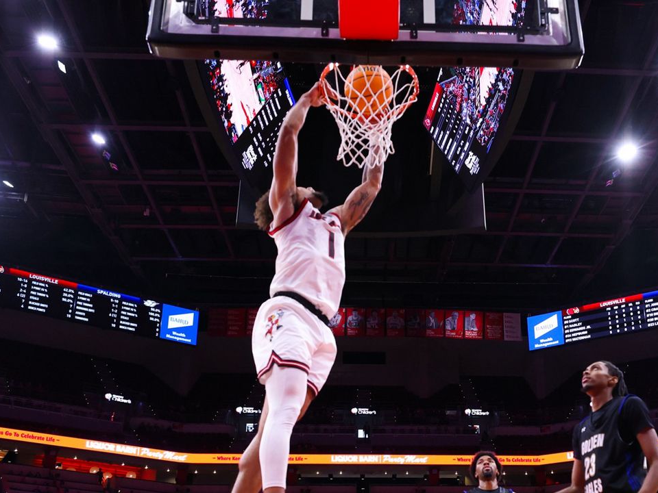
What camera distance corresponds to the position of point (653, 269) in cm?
1936

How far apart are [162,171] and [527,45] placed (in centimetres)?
1166

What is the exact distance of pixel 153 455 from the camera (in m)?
18.2

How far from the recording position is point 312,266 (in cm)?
313

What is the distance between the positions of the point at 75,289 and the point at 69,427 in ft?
11.7

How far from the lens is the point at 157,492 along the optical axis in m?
16.9

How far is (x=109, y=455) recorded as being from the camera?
1854 centimetres

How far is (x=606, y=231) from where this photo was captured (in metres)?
16.2

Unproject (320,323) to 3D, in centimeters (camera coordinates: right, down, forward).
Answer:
(-4, 34, 302)

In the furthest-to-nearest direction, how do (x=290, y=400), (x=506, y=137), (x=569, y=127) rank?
(x=569, y=127), (x=506, y=137), (x=290, y=400)

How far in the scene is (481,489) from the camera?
14.4 feet

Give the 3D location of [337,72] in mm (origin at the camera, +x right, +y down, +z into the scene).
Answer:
(57, -1123, 4384)

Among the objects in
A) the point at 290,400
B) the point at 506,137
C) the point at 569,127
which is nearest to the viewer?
the point at 290,400

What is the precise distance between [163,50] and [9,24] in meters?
8.55

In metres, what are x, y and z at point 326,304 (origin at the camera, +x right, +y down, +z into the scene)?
(-0.01, 0.26, 3.09)

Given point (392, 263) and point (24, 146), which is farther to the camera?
point (392, 263)

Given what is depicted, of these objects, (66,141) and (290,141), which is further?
(66,141)

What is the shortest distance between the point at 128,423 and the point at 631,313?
13803mm

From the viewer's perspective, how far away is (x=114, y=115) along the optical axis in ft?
40.3

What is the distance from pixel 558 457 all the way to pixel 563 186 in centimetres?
801

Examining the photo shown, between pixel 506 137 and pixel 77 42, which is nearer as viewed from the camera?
pixel 506 137

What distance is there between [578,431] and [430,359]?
701 inches

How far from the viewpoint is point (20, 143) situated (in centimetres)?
1431
